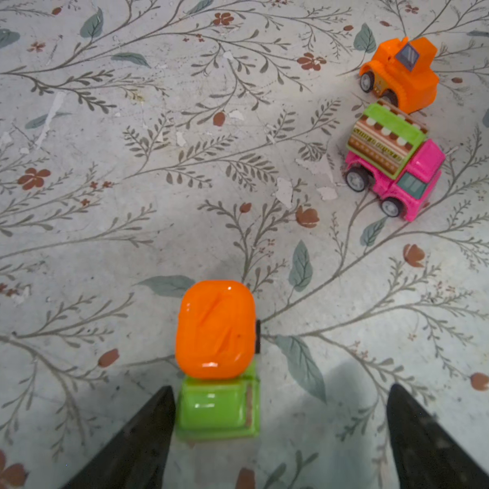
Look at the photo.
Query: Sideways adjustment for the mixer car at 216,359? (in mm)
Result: Should be 19 mm to the left.
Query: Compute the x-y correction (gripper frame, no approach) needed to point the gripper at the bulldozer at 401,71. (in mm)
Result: It's 73 mm to the right and 100 mm up in the gripper's frame.
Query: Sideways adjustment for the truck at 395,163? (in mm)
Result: Should be 54 mm to the right.
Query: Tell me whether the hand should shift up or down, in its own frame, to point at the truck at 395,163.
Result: To aim directly at the truck at 395,163, the end effector must shift, in its own frame, up.
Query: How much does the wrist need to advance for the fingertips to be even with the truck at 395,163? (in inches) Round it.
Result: Around 3 in forward.
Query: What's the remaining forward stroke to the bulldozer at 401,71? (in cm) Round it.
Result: Estimated 12 cm.
